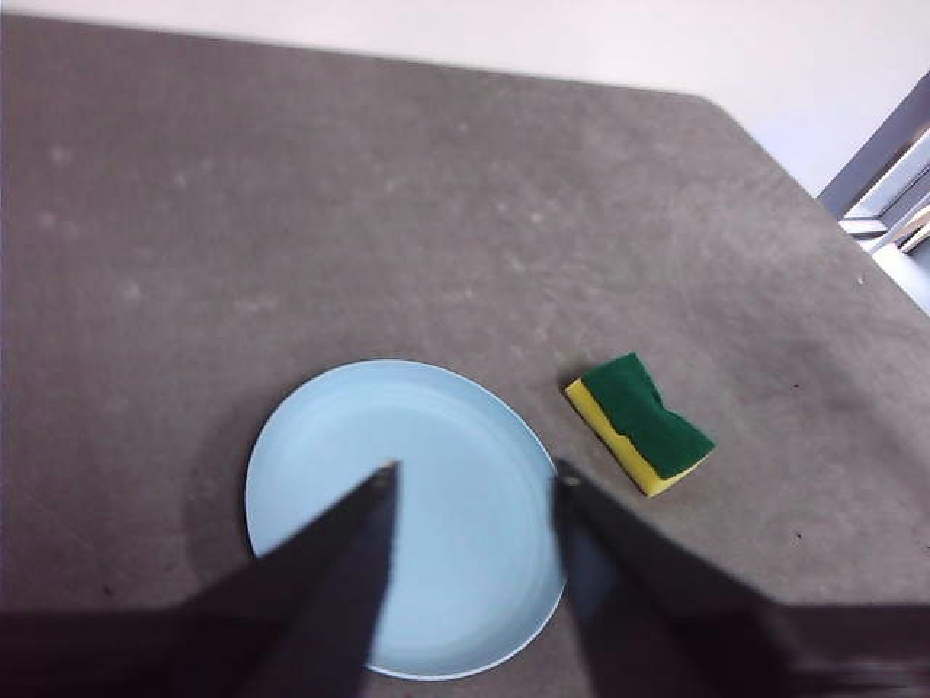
Before I do anything, I need to know how wide the sponge is. [millimetres] No need to be exact.
53 millimetres
Length of the sponge, in millimetres? No need to be exact.
102 millimetres
Guess how far the plate is from the lens. [millimetres] No need to be exact.
396 millimetres
